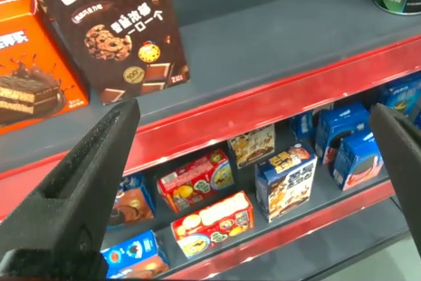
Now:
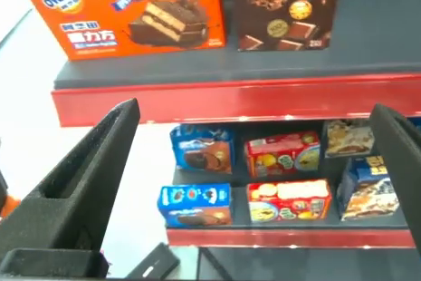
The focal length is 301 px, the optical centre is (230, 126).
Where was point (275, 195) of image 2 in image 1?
[200, 224]
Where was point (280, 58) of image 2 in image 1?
[151, 100]
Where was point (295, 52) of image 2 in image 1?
[161, 91]
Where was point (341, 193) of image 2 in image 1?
[260, 198]
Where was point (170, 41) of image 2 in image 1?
[23, 115]
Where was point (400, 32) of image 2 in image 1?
[250, 48]
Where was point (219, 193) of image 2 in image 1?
[144, 244]
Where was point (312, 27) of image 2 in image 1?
[168, 65]
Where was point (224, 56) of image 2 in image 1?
[93, 113]
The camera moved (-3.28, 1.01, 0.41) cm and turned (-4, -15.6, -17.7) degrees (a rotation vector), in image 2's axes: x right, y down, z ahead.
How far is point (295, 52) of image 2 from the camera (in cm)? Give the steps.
In image 1: (161, 91)
Lens distortion: small
Corrected for the turn = (161, 91) rotated by (4, 15.6, 17.7) degrees = (260, 64)
Shift in x = 260 − 295 = -35 px
Pixels from centre = 260 − 230 = 30 px
Depth = (focal length × move right − pixels from centre × move ahead) / shift = (301 × (-3.28) − 30 × 0.41) / (-35) = (-987.28 − 12.3) / (-35) = -999.58 / (-35) = 28.6 cm
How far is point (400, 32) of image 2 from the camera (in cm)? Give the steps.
In image 1: (250, 48)
Lens distortion: small
Corrected for the turn = (250, 48) rotated by (4, 15.6, 17.7) degrees = (365, 43)
Shift in x = 365 − 400 = -35 px
Pixels from centre = 365 − 230 = 135 px
Depth = (focal length × move right − pixels from centre × move ahead) / shift = (301 × (-3.28) − 135 × 0.41) / (-35) = (-987.28 − 55.35) / (-35) = -1042.63 / (-35) = 29.8 cm
